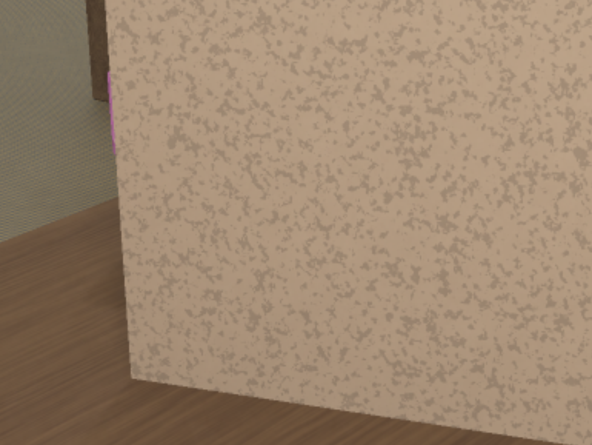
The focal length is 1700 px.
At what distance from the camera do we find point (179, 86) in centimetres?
58.6

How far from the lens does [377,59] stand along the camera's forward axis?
55.4 centimetres

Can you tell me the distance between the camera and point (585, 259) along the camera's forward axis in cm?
54.7

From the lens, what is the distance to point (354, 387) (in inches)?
23.51

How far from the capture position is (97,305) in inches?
27.64

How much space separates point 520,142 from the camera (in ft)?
1.782

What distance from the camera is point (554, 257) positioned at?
1.809 ft

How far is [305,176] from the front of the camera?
578 millimetres

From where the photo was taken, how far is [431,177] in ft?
1.836
